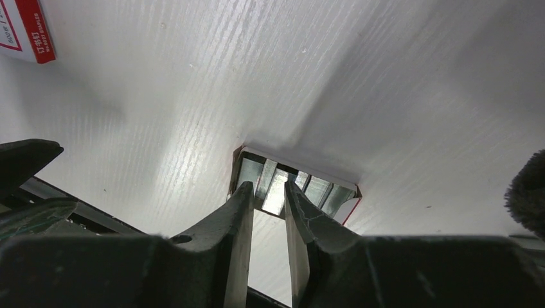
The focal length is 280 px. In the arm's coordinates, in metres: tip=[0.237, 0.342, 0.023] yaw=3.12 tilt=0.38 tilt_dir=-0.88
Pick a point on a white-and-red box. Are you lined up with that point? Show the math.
White-and-red box: pixel (25, 40)
Going straight down, the gripper lands at: (272, 175)
Error right in the picture ~ -0.127 m
Error up in the picture ~ 0.068 m
Picture right, in the arm's axes = (cos(yaw), sin(yaw)) = (cos(3.12), sin(3.12)) = (-1.000, 0.022)
Picture up, in the arm's axes = (-sin(yaw), cos(yaw)) = (-0.022, -1.000)
Move = error right * picture right + error up * picture up = -0.127 * (-1.000, 0.022) + 0.068 * (-0.022, -1.000) = (0.126, -0.071) m
Target = tip + move = (0.237, 0.342) + (0.126, -0.071) = (0.363, 0.271) m
Distance to move = sqrt(0.126**2 + (-0.071)**2) = 0.145 m
Lined up (within 0.02 m)? 0.145 >= 0.02, so no
